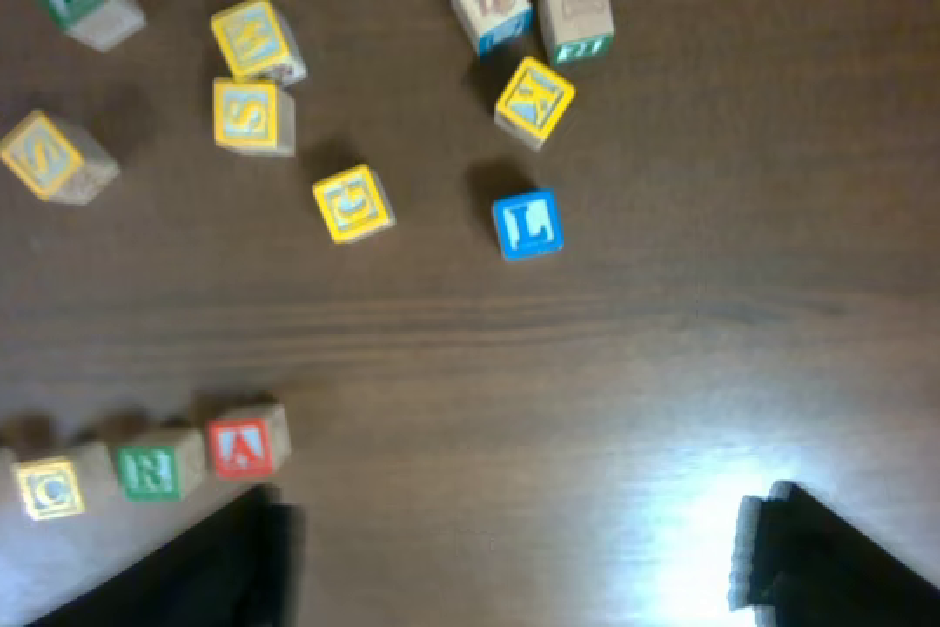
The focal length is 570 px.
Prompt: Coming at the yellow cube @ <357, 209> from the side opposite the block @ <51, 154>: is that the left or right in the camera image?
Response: right

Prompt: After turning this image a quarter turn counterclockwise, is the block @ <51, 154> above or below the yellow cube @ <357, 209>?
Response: below

